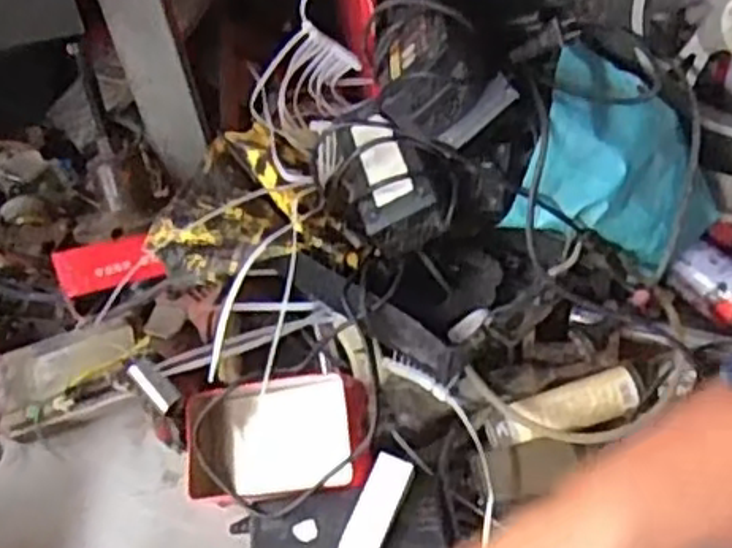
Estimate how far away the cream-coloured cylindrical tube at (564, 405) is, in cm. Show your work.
Edge pixels: (487, 435), (637, 386)
Real size ≈ 15.1 cm
Size in pixels = √((637 - 487)² + (435 - 386)²) = 158 px
Focal length ≈ 910 px
Distance = focal length × real size / size in pixels = 910 × 15.1 / 158 = 87.0 cm
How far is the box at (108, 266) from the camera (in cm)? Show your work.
Edge pixels: (56, 278), (156, 255)
Real size ≈ 10.8 cm
Size in pixels = √((156 - 56)² + (278 - 255)²) = 103 px
Distance = focal length × real size / size in pixels = 910 × 10.8 / 103 = 95.4 cm
